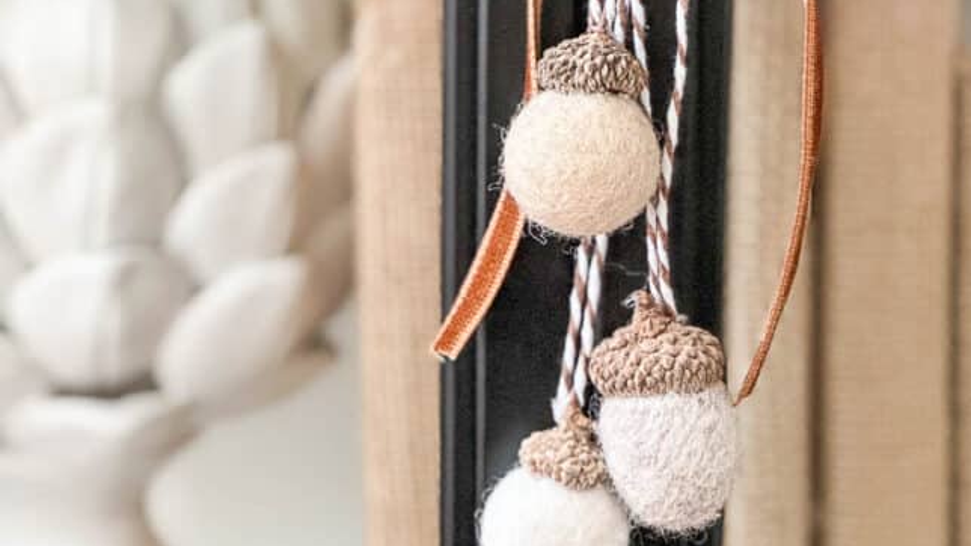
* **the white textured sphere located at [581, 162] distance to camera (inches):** 22
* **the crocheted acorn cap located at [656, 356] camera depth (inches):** 22
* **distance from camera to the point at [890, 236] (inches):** 25
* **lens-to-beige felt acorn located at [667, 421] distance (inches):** 22
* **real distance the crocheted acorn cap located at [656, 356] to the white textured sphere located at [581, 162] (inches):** 2
